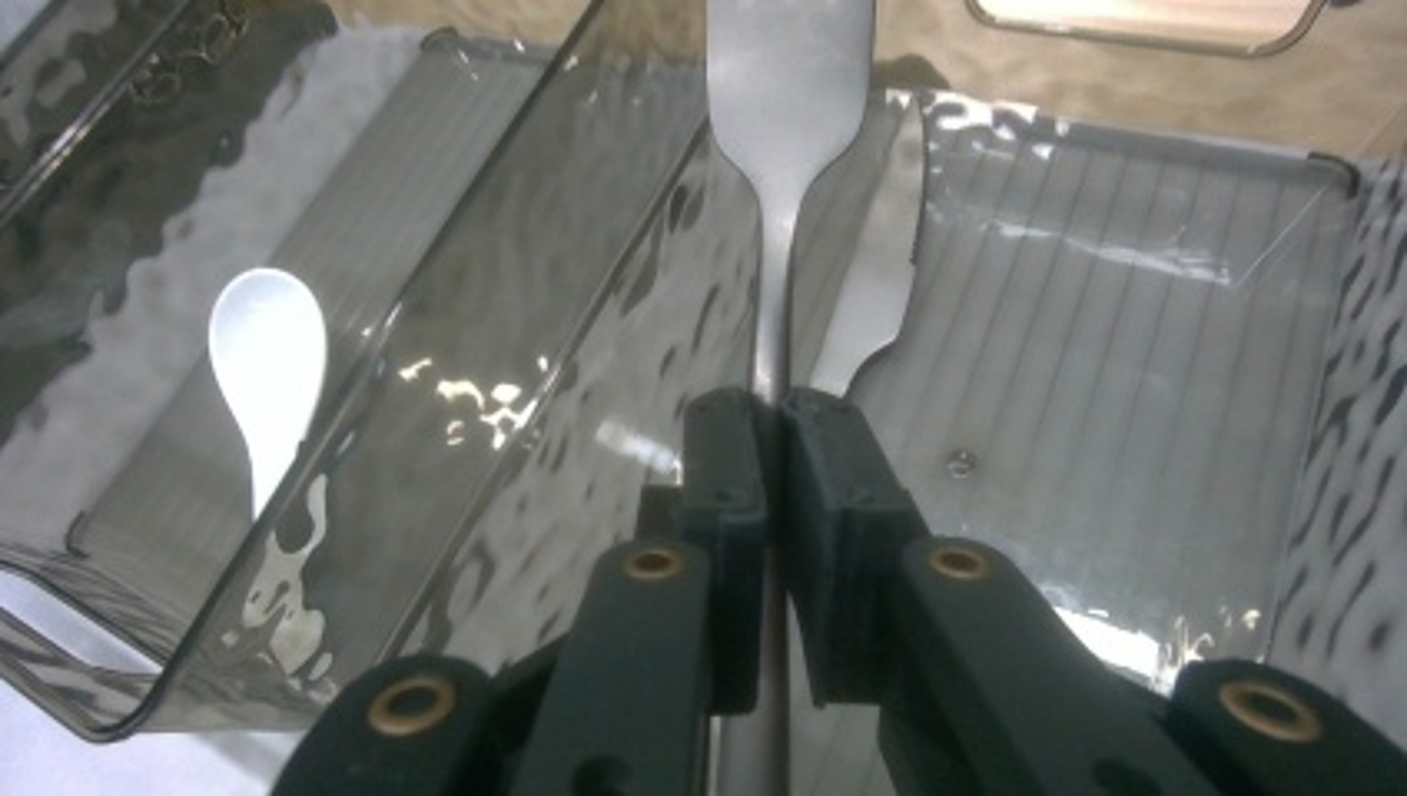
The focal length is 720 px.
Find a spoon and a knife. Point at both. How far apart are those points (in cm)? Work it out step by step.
Spoon: pixel (267, 316), depth ≈ 24.4 cm
Knife: pixel (871, 306), depth ≈ 22.3 cm
Difference in the image plane ≈ 20.0 cm
Depth difference = 24.4 - 22.3 = 2.1 cm
Total distance = √(difference in the image plane² + depth difference²) = √(20.0² + 2.1²) = 20.1 cm
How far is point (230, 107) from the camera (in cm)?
25.8
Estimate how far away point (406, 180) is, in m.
0.29
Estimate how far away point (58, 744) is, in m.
0.22
